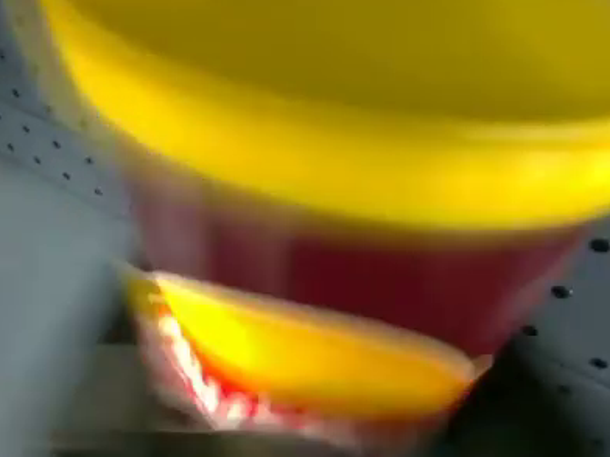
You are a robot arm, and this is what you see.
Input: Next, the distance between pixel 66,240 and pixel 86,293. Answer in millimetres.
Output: ~41 millimetres.
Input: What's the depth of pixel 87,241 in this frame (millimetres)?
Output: ~286 millimetres.
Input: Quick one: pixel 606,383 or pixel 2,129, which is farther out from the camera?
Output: Pixel 2,129.
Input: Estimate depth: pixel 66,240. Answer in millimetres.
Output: ~285 millimetres.
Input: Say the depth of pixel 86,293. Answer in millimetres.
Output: ~263 millimetres.
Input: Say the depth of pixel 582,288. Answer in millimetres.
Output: ~194 millimetres.
